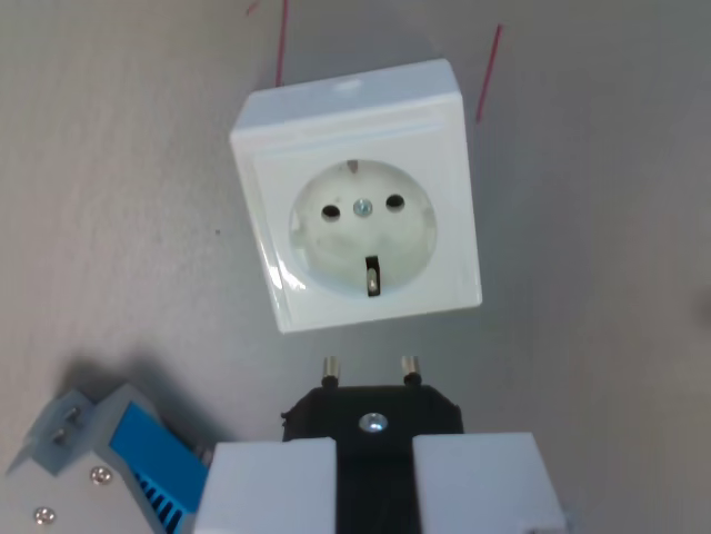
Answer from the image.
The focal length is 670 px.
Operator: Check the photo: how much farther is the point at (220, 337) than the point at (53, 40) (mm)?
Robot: 46
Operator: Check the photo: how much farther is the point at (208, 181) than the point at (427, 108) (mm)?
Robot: 60
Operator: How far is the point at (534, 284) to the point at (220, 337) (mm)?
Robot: 119
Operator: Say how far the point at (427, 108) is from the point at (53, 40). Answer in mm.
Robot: 123
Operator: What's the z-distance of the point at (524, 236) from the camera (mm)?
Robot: 236
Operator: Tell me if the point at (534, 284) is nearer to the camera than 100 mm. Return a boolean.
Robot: False
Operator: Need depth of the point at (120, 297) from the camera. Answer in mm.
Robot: 249
